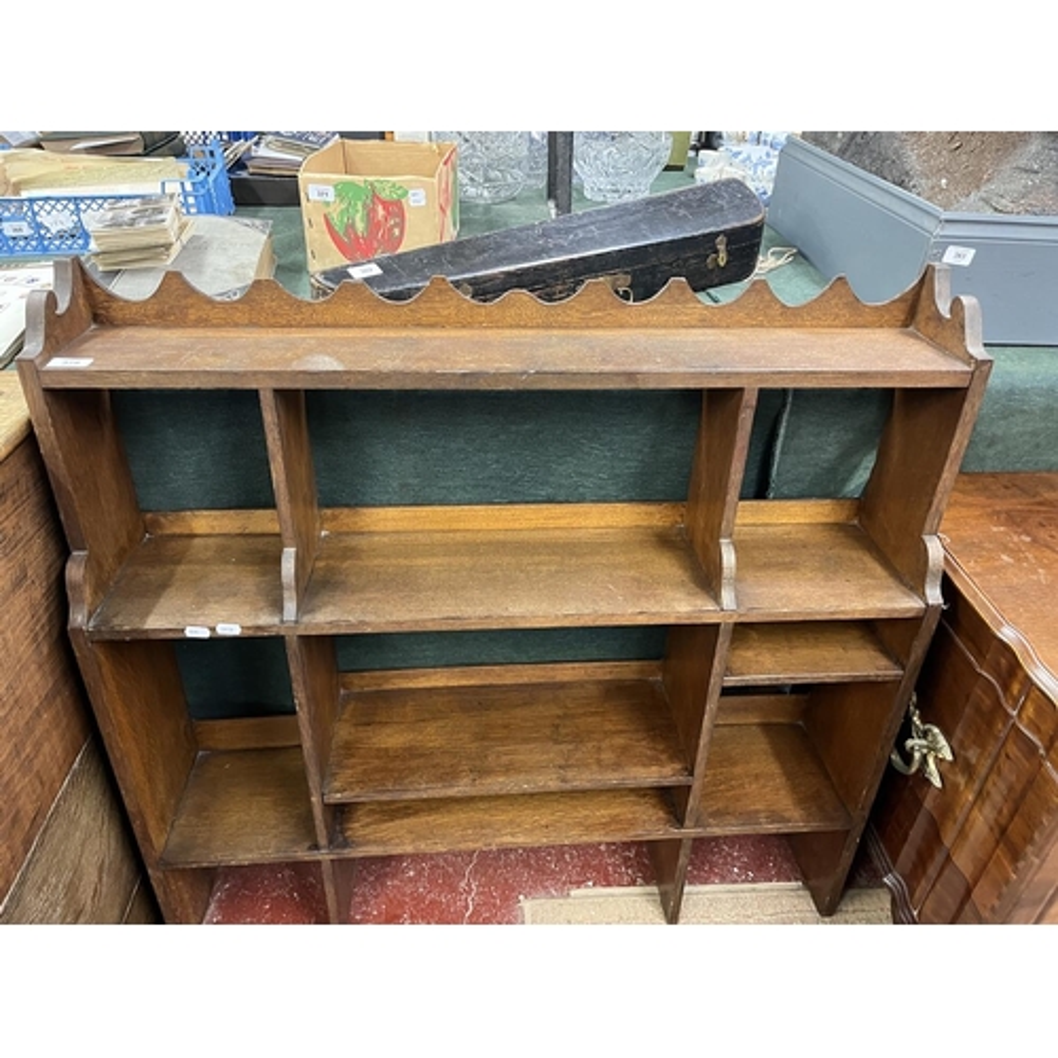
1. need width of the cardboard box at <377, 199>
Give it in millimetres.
243
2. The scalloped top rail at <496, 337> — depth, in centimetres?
138.5
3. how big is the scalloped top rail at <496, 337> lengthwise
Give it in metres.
1.088
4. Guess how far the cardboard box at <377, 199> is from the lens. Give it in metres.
1.835
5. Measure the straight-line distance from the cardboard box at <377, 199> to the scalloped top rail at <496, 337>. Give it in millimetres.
565
